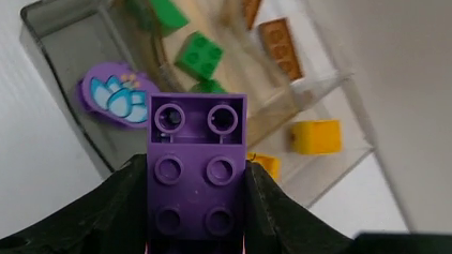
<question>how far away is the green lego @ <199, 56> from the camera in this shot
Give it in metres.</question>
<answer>0.362 metres</answer>
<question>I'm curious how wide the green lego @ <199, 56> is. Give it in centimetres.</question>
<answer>3.3 centimetres</answer>
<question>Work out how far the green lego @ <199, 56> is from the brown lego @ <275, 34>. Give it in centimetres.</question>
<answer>9.8 centimetres</answer>
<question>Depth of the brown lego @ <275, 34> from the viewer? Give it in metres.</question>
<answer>0.418 metres</answer>
